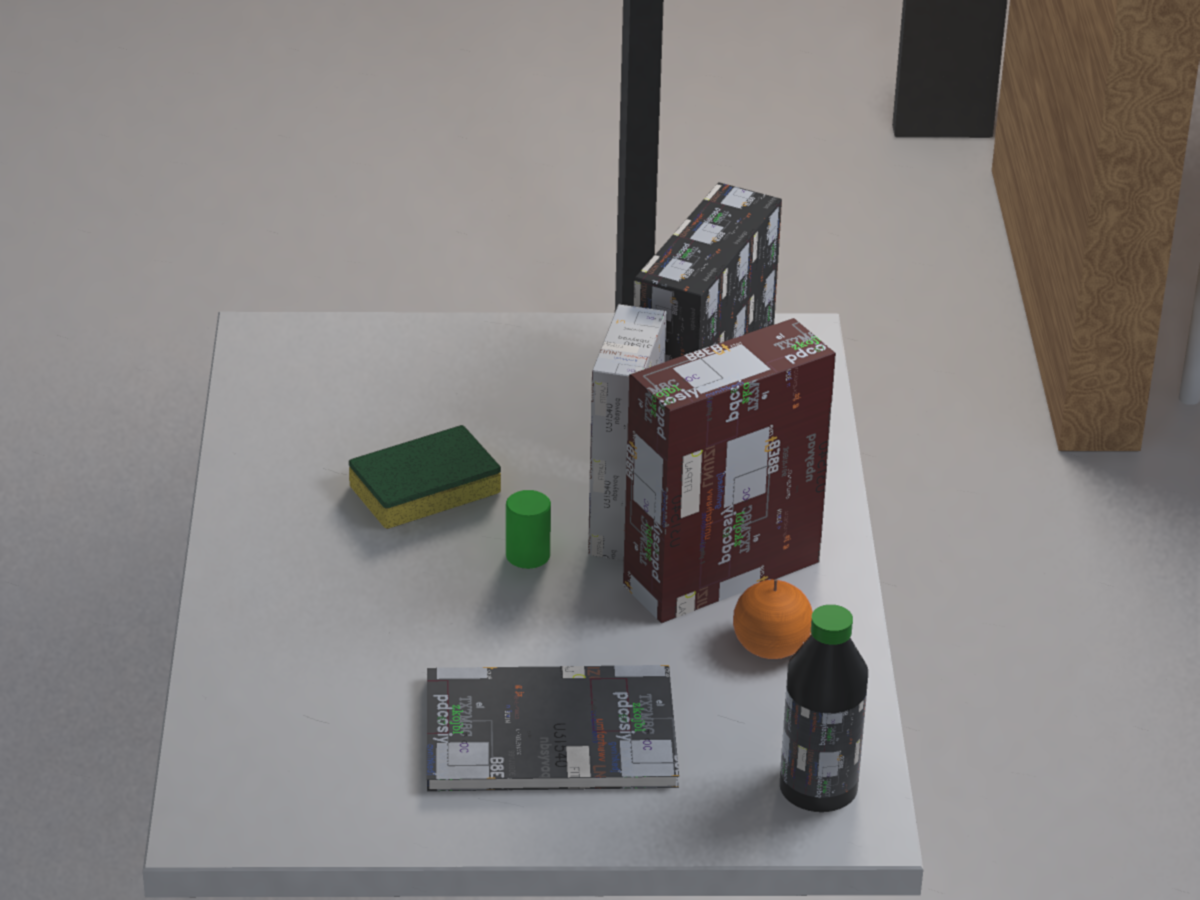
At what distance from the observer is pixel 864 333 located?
4.308m

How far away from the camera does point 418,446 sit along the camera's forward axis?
2643 millimetres

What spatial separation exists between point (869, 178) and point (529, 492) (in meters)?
2.185

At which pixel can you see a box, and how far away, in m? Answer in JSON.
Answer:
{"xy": [726, 468], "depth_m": 2.447}

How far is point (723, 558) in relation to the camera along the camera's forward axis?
2501mm

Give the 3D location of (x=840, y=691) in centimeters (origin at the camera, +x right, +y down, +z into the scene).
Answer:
(17.4, 17.5, 226.1)

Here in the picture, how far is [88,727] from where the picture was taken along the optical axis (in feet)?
11.872

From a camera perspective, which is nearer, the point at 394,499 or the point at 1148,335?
the point at 394,499

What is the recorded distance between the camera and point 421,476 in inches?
102.70

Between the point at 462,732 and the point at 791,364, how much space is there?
382 mm

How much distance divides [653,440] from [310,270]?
2.058 meters

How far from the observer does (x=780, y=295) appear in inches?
172.46

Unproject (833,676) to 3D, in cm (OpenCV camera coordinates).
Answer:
(16.9, 16.3, 225.9)

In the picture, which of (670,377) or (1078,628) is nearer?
(670,377)

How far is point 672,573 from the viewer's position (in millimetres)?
2477

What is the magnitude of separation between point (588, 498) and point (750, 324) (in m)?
0.203

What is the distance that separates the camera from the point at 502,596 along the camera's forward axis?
2.527m

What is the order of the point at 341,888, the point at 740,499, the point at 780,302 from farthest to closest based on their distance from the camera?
the point at 780,302
the point at 740,499
the point at 341,888

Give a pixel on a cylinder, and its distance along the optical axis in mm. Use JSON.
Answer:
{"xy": [528, 529], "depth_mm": 2531}
